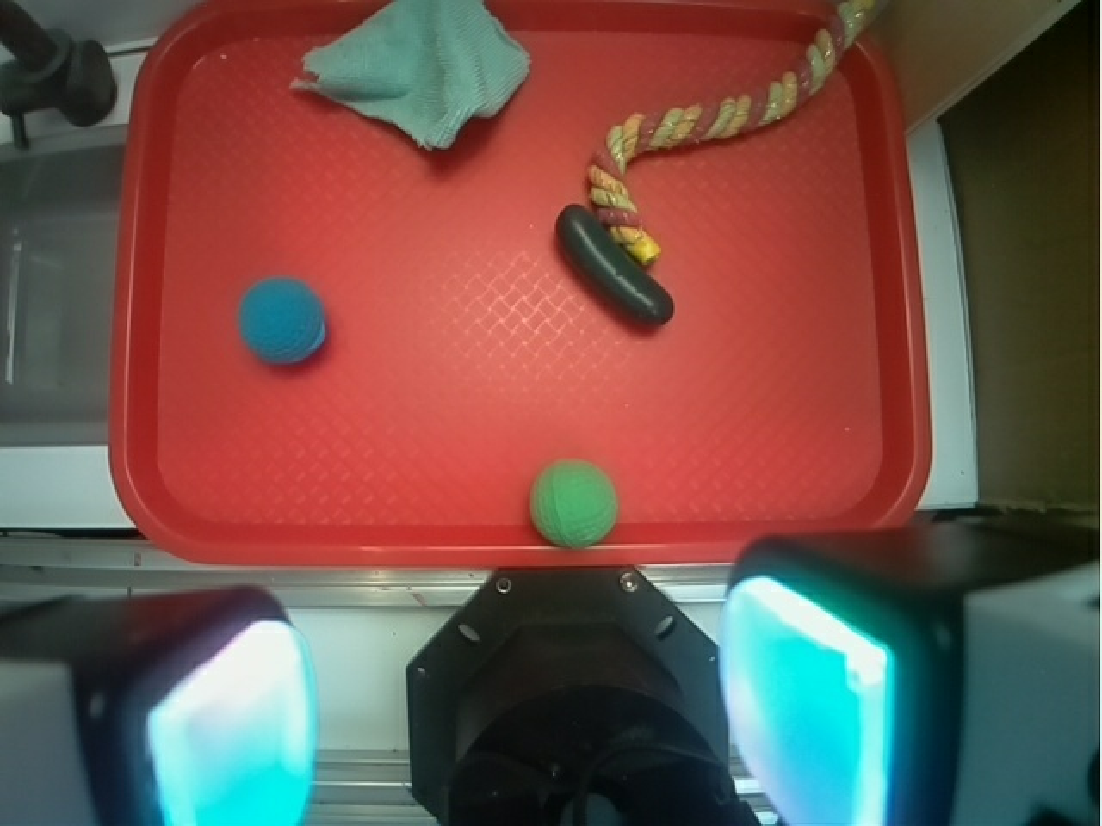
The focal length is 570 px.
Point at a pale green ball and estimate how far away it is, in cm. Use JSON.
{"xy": [572, 503], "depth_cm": 24.6}
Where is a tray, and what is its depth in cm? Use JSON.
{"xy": [450, 396], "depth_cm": 28.0}
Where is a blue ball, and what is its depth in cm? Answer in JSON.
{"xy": [279, 320], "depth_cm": 25.0}
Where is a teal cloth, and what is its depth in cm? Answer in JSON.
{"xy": [417, 66], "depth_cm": 27.3}
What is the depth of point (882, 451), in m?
0.282
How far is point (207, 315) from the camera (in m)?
0.281
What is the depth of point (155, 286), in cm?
27.8
